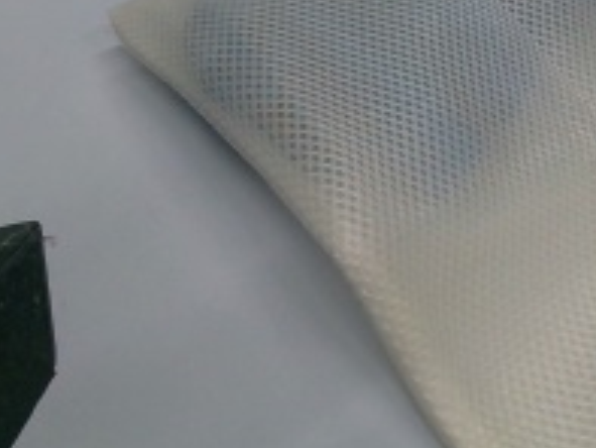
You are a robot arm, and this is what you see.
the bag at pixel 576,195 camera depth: 25.3 centimetres
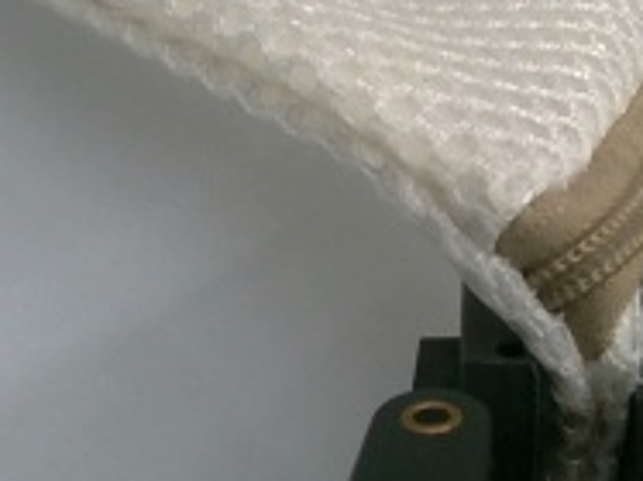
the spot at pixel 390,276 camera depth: 12.6 centimetres
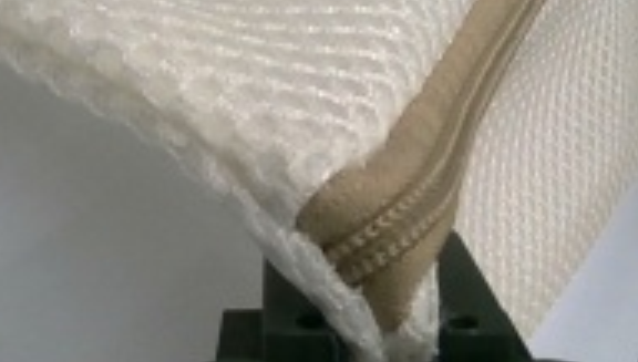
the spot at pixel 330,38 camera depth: 9.8 centimetres
